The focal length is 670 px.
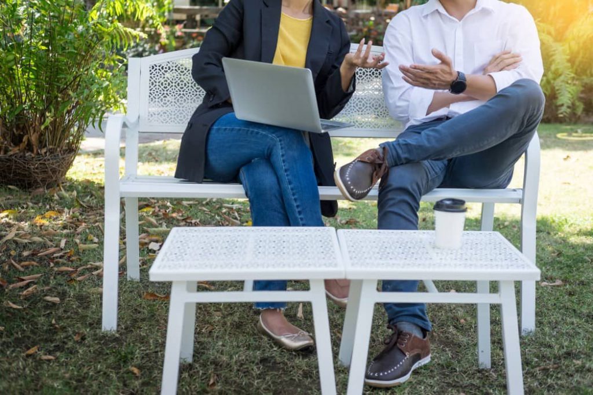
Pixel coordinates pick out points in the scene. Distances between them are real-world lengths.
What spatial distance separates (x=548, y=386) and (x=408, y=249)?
70 cm

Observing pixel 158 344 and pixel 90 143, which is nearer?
pixel 158 344

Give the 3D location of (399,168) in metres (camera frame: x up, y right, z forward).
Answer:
(0.10, 0.37, 2.38)

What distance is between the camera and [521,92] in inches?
90.4

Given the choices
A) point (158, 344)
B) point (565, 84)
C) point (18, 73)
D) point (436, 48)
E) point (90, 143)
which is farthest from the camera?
point (565, 84)

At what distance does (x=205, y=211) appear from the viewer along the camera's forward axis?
4.01 m

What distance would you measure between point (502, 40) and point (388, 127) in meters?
0.63

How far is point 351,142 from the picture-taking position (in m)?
6.42

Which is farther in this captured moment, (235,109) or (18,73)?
(18,73)

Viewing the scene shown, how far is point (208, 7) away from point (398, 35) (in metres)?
8.20

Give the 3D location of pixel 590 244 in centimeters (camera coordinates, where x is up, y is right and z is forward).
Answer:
(-24, 153, 351)

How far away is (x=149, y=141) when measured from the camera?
20.9 feet

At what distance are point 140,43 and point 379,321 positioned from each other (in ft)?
23.6

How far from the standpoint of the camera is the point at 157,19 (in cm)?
432

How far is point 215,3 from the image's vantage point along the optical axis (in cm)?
1506

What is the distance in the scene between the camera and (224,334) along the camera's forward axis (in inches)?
95.1

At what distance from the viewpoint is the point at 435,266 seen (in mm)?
1704

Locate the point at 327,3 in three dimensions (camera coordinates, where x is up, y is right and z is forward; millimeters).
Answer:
(3877, 620, 13461)

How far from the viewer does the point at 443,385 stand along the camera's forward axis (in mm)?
2107

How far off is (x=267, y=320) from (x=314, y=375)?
29 cm

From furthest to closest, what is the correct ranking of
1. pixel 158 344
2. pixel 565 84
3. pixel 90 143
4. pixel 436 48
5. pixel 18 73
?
pixel 565 84
pixel 90 143
pixel 18 73
pixel 436 48
pixel 158 344

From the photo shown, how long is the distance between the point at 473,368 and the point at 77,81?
275 centimetres

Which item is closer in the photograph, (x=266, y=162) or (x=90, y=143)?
(x=266, y=162)
